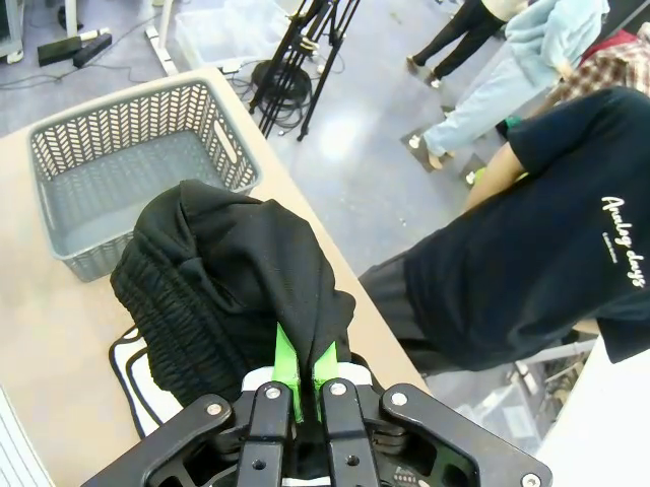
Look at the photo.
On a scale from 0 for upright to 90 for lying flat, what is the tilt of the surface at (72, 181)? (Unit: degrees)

89°

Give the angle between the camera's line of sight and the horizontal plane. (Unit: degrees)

57°

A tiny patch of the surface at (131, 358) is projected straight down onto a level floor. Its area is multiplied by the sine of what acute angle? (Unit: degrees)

51°

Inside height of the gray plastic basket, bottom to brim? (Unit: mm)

115 mm

